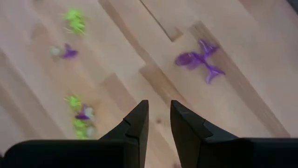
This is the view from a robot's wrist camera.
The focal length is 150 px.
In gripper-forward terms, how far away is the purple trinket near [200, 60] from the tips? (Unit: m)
0.09 m in the pointing direction.
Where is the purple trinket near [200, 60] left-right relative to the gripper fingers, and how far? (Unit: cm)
For the purple trinket near [200, 60]: 5 cm right.
